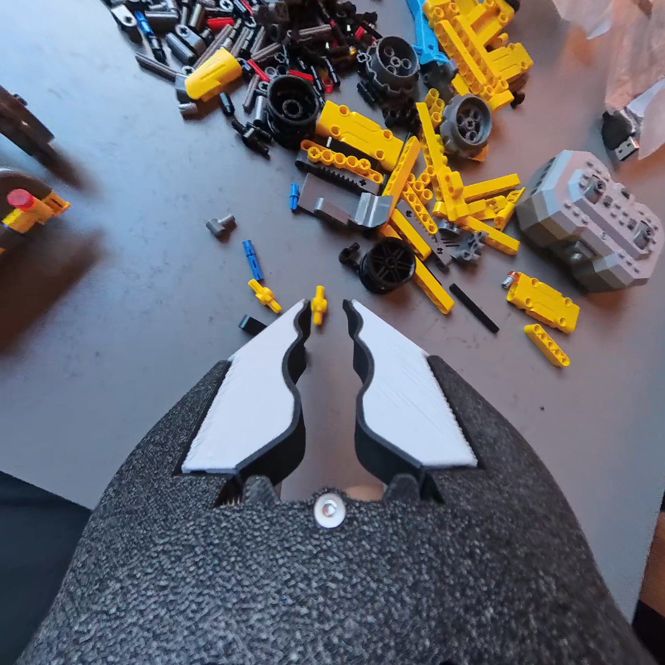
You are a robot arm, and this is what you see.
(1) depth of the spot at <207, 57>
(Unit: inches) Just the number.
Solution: 6.6
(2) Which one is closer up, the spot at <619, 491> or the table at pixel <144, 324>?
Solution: table at pixel <144, 324>
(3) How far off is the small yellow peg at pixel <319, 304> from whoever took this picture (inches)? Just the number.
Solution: 6.5
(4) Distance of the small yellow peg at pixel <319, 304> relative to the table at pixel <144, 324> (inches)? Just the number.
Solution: 3.7
